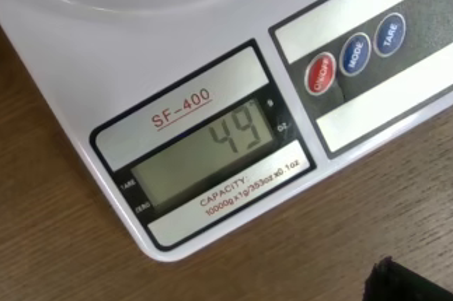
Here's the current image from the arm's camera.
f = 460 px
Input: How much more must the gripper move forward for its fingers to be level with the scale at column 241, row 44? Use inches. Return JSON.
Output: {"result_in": 3.3}
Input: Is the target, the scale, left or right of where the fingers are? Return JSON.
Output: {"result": "right"}
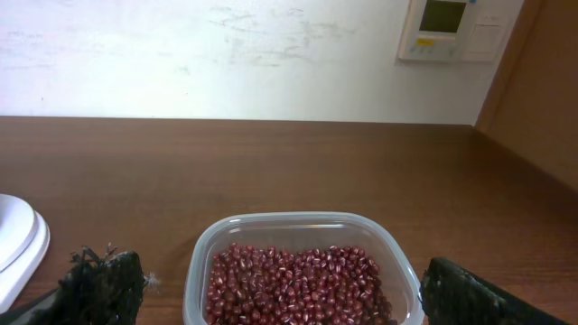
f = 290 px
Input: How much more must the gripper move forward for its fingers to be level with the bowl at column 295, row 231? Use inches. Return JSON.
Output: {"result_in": 5.4}
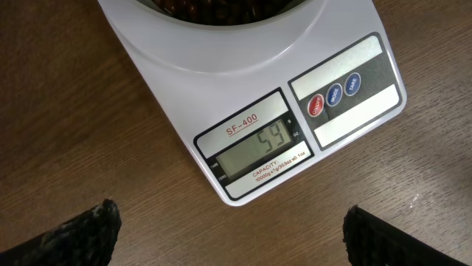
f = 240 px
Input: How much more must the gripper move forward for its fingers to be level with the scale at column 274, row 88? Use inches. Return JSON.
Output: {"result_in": 3.3}
